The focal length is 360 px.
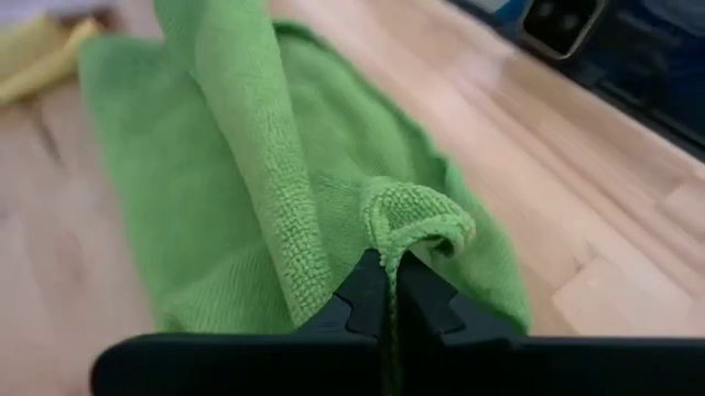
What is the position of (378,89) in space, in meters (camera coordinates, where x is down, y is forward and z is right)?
(-0.071, 0.226, 0.014)

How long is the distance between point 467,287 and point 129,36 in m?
0.265

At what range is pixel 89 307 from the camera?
0.503 ft

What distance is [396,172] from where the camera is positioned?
7.45 inches

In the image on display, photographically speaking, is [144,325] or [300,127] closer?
[144,325]

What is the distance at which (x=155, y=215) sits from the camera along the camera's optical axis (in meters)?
0.175

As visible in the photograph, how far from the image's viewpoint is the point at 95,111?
0.689ft

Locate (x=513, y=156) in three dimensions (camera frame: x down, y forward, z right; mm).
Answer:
(-26, 203, 90)

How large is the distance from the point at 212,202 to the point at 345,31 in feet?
0.555

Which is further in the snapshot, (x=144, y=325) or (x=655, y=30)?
(x=655, y=30)

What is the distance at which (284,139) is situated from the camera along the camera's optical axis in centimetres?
16.2

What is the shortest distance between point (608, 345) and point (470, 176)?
0.167 metres

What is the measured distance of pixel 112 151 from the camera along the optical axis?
19.6 cm

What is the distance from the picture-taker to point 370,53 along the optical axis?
0.253 meters

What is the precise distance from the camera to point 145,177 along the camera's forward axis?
0.612 ft

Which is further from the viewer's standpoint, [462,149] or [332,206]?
[462,149]

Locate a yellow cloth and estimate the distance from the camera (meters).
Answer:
(39,50), 0.226 meters

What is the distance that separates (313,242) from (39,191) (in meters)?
0.158
